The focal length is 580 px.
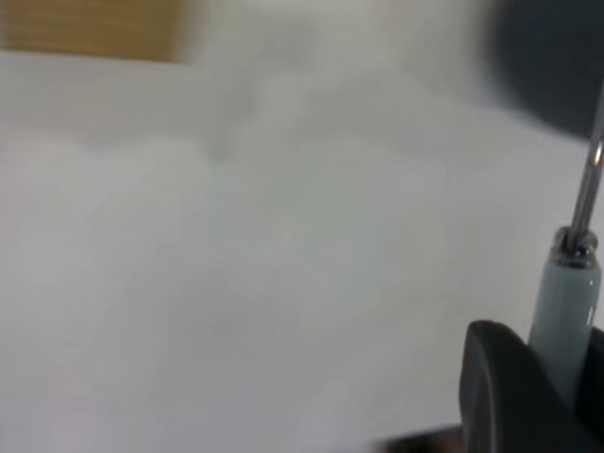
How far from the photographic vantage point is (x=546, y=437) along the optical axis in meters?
0.084

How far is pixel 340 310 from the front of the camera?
33.2 cm

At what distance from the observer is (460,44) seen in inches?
11.00

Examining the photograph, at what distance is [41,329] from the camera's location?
0.845ft

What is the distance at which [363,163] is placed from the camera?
0.290m

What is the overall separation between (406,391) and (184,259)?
0.199m

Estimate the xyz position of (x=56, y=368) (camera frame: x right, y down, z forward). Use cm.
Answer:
(-11.6, 6.3, 27.0)

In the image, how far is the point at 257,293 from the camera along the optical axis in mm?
300

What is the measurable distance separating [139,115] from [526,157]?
21.9 centimetres

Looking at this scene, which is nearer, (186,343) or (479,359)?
(479,359)

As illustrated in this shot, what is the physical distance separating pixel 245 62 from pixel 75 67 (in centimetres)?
6.6

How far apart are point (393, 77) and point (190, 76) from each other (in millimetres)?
96

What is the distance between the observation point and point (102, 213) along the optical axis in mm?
245

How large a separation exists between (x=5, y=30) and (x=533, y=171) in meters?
0.281

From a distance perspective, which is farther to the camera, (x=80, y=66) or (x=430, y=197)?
(x=430, y=197)

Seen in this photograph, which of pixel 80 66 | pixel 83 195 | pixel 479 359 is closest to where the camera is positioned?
pixel 479 359

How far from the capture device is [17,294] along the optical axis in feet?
0.806

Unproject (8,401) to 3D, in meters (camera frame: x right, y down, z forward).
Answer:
(-0.137, 0.077, 0.267)

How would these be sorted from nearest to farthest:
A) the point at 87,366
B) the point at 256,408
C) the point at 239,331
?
the point at 87,366
the point at 239,331
the point at 256,408

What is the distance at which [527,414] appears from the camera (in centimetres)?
9.0

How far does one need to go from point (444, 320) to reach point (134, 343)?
0.645 ft

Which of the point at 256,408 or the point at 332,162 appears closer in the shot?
the point at 332,162

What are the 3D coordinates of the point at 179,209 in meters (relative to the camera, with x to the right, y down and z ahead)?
(-0.057, -0.010, 0.259)
